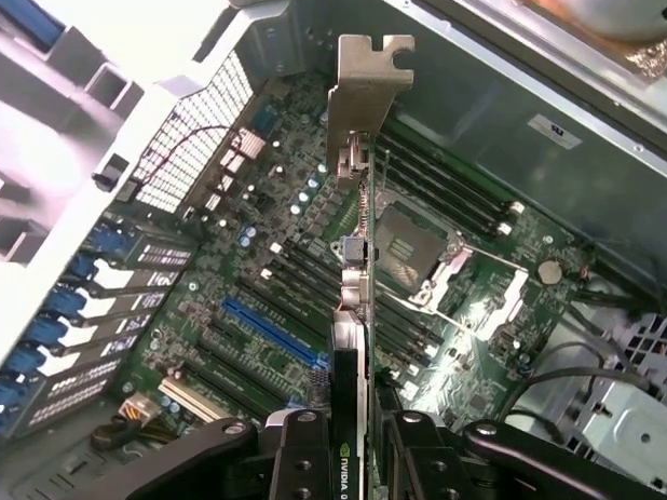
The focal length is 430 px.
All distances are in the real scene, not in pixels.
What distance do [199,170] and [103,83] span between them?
12.1 cm

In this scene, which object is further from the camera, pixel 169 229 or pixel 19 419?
pixel 169 229

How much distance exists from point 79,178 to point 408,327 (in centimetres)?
31.8

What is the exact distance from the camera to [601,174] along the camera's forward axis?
0.833ft

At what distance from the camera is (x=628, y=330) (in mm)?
365

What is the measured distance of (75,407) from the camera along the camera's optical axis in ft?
1.010

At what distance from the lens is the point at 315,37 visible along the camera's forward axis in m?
0.291

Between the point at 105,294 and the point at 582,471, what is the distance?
25.4 cm

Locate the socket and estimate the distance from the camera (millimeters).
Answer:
(412,251), 355 millimeters

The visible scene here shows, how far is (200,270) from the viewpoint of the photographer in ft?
1.173

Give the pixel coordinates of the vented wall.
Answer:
(192, 142)

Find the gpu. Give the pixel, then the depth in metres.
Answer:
(358, 283), 0.149 metres

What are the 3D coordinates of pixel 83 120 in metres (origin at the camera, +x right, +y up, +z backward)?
(-0.227, 0.118, -0.382)

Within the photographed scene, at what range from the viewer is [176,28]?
39.3 cm

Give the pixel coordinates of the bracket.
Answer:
(367, 93)

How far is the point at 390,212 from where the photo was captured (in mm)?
356

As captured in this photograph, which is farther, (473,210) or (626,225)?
(473,210)

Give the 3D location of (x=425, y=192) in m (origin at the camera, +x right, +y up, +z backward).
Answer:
(0.077, 0.048, -0.357)

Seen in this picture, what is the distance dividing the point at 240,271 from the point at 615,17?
39.5 cm

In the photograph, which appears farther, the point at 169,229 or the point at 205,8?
the point at 205,8

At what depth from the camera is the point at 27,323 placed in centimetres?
20.5
